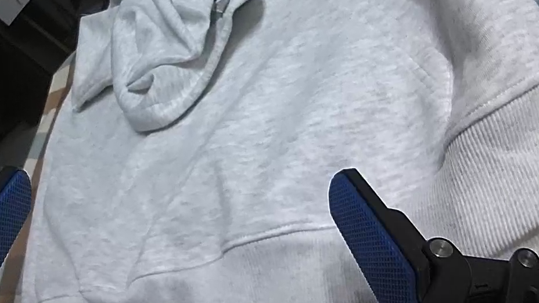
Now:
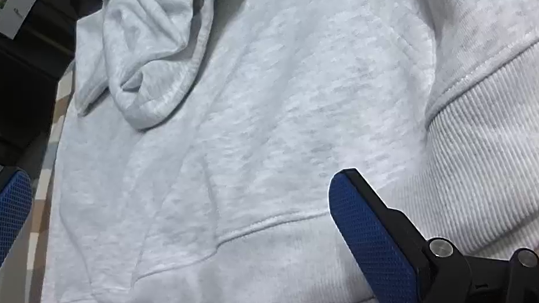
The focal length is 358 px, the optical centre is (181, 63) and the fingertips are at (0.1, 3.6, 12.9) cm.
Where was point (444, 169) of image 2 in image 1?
[460, 185]
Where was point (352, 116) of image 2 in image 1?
[368, 136]
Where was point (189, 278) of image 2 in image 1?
[189, 281]
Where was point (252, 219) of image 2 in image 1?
[267, 225]
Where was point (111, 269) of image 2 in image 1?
[102, 267]
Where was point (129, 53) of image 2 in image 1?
[138, 55]
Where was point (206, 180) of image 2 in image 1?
[218, 185]
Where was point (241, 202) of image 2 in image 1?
[257, 208]
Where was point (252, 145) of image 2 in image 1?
[269, 155]
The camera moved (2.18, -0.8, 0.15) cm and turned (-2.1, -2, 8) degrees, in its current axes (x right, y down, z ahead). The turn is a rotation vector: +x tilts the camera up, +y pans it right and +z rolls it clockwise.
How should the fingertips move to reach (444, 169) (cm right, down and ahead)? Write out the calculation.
Same point in image 1: (460, 185)
Lens distortion: too large to triangulate
Depth ~ 8.9 cm
Right of the camera ~ 8.4 cm
Down from the camera ~ 3.4 cm
Offset = (right, down, depth) - fingertips = (8.4, 3.4, 8.9) - (0.1, 3.6, 12.9) = (8.3, -0.2, -4.0) cm
Between the fingers? no
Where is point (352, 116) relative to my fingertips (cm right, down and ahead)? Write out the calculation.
Same point in image 1: (368, 136)
Lens distortion: too large to triangulate
Depth ~ 15.0 cm
Right of the camera ~ 7.9 cm
Down from the camera ~ 2.4 cm
Offset = (right, down, depth) - fingertips = (7.9, 2.4, 15.0) - (0.1, 3.6, 12.9) = (7.8, -1.2, 2.1) cm
Between the fingers? no
